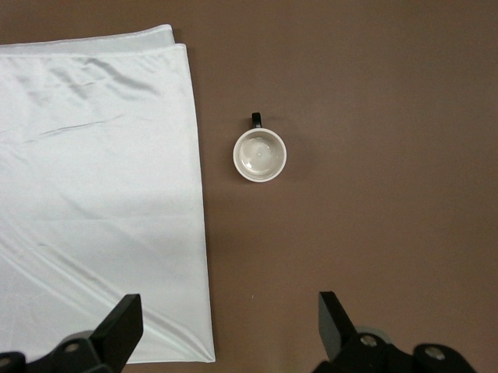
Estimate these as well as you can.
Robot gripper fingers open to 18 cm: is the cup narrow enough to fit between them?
Yes.

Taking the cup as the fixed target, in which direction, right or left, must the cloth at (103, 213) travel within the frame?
Right.

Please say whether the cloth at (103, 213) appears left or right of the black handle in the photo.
Left.

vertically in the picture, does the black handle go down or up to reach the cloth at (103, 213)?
Down.

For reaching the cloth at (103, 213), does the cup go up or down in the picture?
Down.

